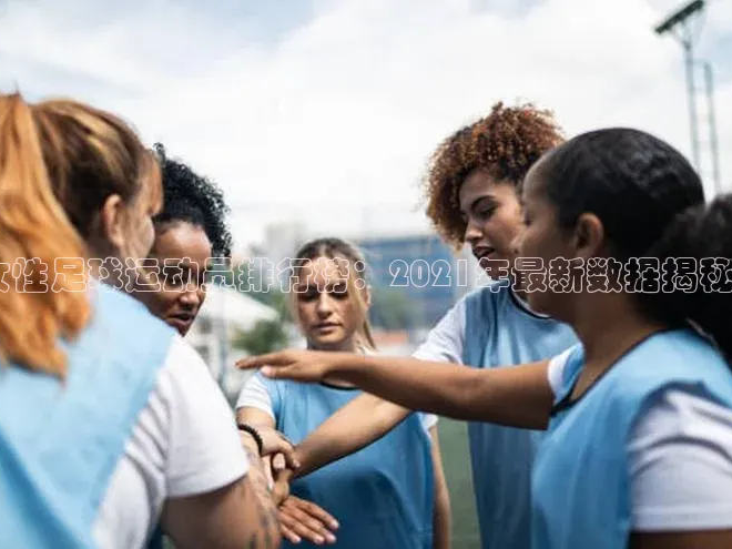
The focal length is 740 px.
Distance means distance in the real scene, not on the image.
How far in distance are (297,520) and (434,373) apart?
60 cm

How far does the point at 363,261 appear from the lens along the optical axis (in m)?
3.14

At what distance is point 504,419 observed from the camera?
166 cm

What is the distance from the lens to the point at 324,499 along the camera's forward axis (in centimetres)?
234

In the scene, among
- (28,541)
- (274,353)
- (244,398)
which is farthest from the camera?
(244,398)

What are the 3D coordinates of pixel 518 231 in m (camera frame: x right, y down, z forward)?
(0.49, -0.14, 2.38)

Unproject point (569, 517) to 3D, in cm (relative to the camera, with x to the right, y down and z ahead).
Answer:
(33, 39, 119)

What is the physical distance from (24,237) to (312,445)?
3.94 ft

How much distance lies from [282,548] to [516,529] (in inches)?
28.6

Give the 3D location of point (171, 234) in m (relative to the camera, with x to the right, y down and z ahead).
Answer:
(-0.58, -0.12, 2.20)

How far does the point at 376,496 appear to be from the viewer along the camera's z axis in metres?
2.36

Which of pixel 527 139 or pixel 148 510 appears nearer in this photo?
pixel 148 510

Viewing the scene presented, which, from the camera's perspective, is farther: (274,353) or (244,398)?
(244,398)

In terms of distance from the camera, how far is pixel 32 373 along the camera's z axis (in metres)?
1.02

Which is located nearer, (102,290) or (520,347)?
(102,290)

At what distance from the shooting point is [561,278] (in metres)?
1.38

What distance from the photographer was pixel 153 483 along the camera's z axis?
1.07m

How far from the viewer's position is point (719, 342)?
1262 millimetres

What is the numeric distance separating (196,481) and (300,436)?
4.49 feet

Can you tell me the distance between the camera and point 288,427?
2.45m

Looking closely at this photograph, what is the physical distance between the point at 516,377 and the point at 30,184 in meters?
1.05

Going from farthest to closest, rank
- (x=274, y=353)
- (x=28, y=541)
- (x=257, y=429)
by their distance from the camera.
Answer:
(x=257, y=429), (x=274, y=353), (x=28, y=541)

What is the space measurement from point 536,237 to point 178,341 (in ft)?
2.25
